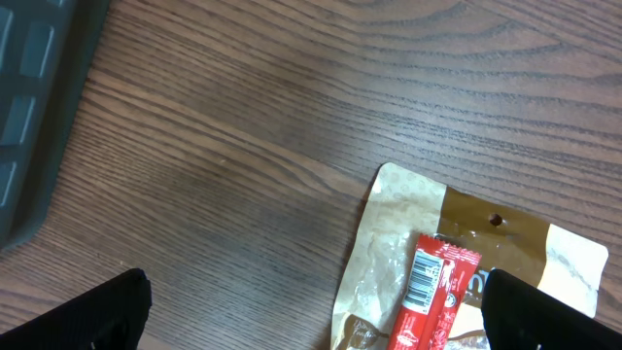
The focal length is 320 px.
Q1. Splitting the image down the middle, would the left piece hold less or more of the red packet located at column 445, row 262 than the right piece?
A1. Less.

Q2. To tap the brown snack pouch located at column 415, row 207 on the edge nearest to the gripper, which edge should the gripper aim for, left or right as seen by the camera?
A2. Left.

